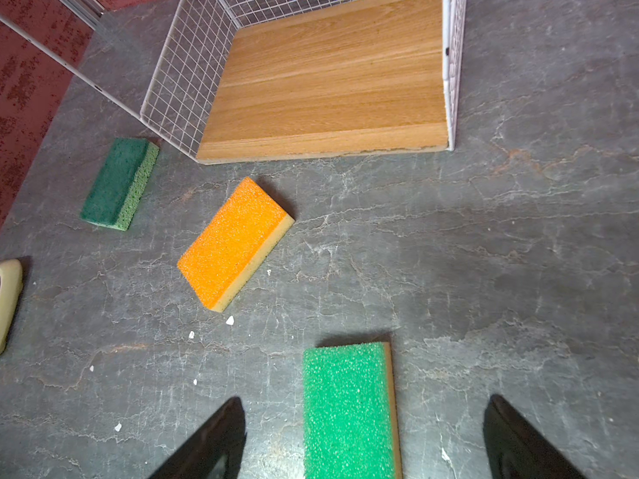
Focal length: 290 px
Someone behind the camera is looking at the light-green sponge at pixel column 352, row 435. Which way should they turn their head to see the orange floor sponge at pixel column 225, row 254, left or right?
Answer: left
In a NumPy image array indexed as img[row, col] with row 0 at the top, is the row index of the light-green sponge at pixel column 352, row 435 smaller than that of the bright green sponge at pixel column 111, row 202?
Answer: no
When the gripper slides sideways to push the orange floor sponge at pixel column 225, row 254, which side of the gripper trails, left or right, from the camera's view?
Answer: right
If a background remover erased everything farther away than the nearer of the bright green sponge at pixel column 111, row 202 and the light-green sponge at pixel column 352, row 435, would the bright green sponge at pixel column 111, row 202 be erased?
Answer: yes
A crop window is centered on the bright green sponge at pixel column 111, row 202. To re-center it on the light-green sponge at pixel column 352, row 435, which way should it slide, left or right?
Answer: right
